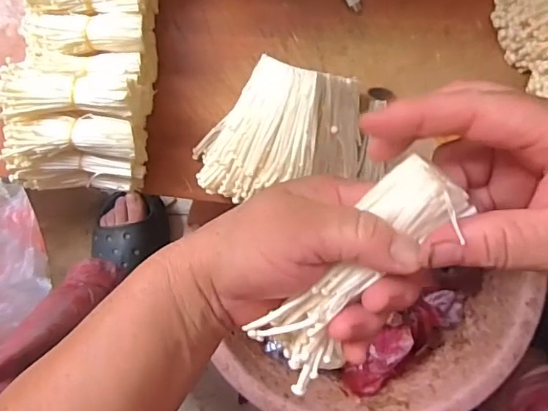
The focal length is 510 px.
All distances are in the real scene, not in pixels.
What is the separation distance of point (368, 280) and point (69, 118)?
291 millimetres

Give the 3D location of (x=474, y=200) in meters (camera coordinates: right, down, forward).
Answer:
(0.097, -0.002, 0.264)

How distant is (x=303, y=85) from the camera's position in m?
0.391

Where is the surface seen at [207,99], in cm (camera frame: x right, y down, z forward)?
(-6.5, -9.9, 47.2)

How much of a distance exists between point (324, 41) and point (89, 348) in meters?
0.342

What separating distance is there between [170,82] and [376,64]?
0.189 metres

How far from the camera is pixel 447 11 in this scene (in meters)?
0.468

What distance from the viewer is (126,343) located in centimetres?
24.2

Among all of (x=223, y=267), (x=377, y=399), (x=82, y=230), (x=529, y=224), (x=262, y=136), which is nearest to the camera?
(x=529, y=224)

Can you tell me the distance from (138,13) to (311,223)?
0.286 meters

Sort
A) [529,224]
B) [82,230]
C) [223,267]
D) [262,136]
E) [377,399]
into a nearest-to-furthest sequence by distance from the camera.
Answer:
[529,224]
[223,267]
[262,136]
[377,399]
[82,230]

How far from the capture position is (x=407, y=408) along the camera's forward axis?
1.964ft

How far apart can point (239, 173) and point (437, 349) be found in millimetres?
392

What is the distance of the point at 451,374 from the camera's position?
62.0 cm

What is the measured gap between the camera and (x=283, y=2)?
46.7cm

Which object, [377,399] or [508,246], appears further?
[377,399]

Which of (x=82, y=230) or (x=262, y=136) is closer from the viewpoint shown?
(x=262, y=136)

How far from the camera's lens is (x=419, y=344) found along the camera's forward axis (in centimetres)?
66.9

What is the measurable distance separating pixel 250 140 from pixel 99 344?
22.0cm

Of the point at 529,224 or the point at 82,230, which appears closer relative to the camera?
the point at 529,224

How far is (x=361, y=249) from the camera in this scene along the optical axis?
22.9cm

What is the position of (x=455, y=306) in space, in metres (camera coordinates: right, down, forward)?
(0.225, 0.128, 0.676)

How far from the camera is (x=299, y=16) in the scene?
467mm
